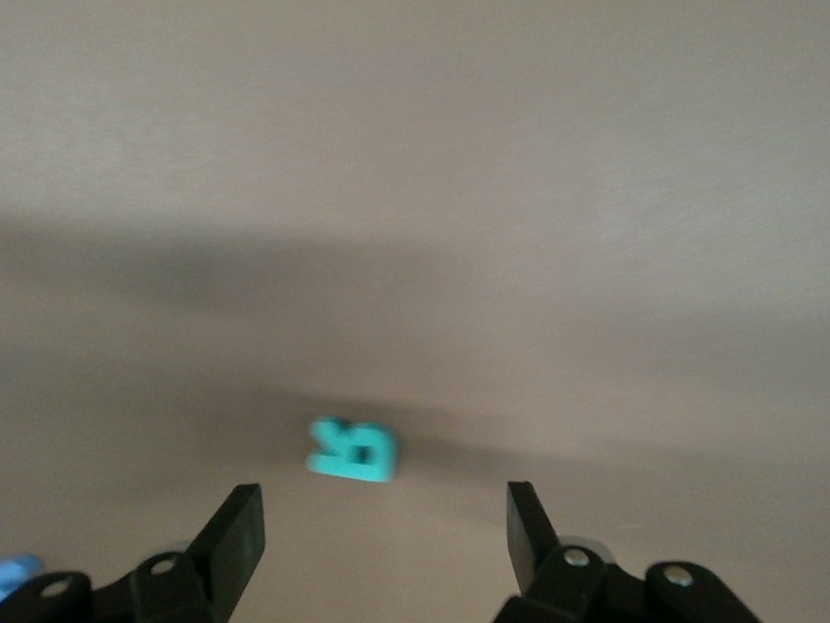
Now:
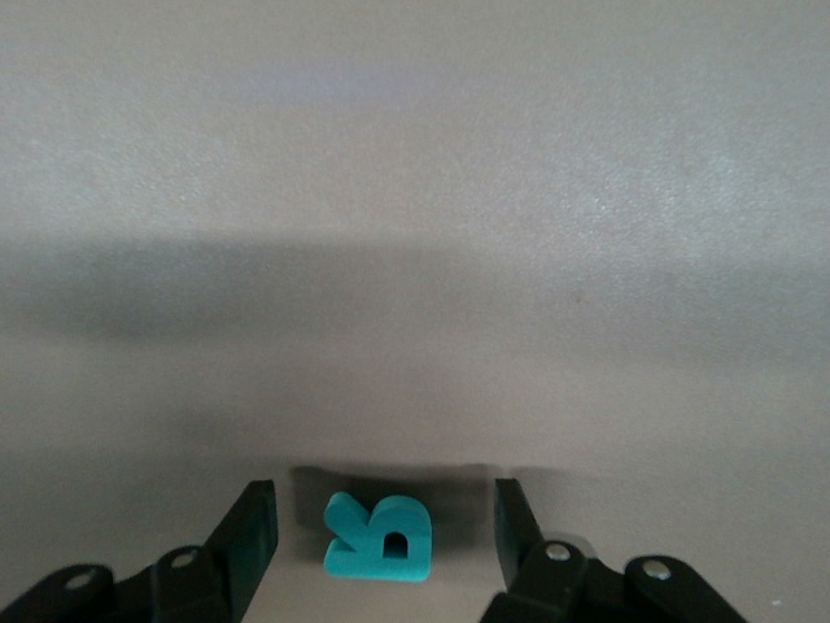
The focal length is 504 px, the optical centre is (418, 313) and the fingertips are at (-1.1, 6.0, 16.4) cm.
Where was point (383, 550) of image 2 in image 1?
[357, 458]
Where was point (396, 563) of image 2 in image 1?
[367, 468]
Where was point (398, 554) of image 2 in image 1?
[368, 457]
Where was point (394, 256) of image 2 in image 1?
[389, 255]
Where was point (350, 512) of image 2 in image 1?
[332, 430]
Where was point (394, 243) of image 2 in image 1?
[387, 244]
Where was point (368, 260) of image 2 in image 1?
[364, 257]
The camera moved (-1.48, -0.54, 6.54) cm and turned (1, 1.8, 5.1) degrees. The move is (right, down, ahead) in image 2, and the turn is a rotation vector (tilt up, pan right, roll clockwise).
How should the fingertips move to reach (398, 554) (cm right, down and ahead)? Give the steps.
Match in image 1: (368, 457)
Lens distortion: small
Corrected for the turn = (368, 457) rotated by (-1, -1.8, -5.1) degrees = (365, 472)
Parallax in y = 472 - 554 = -82 px
Pixels from centre = 472 - 313 = 159 px
Depth = (focal length * move down - pixels from centre * move ahead) / parallax = (504 * (-0.54) - 159 * 6.54) / (-82) = (-272.16 - 1039.86) / (-82) = -1312.02 / (-82) = 16.0 cm
Right of the camera = (x - centre x) * depth / focal length = (398 - 418) * 16.0 / 504 = -0.6 cm
Down from the camera = (y - centre y) * depth / focal length = (554 - 313) * 16.0 / 504 = 7.7 cm
Offset = (right, down, depth) - fingertips = (-0.6, 7.7, 16.0) - (-1.1, 6.0, 16.4) = (0.5, 1.7, -0.4) cm
Between the fingers? maybe
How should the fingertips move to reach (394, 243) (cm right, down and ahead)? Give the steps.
Match in image 1: (387, 244)
Lens distortion: small
Corrected for the turn = (387, 244) rotated by (-1, -1.8, -5.1) degrees = (366, 256)
Parallax in x = 366 - 394 = -28 px
Pixels from centre = 366 - 418 = -52 px
Depth = (focal length * move right - pixels from centre * move ahead) / parallax = (504 * (-1.48) - (-52) * 6.54) / (-28) = (-745.92 - (-340.08)) / (-28) = -405.84 / (-28) = 14.5 cm
Right of the camera = (x - centre x) * depth / focal length = (394 - 418) * 14.5 / 504 = -0.7 cm
Down from the camera = (y - centre y) * depth / focal length = (243 - 313) * 14.5 / 504 = -2.0 cm
Offset = (right, down, depth) - fingertips = (-0.7, -2.0, 14.5) - (-1.1, 6.0, 16.4) = (0.4, -8.0, -1.9) cm
Between the fingers? no
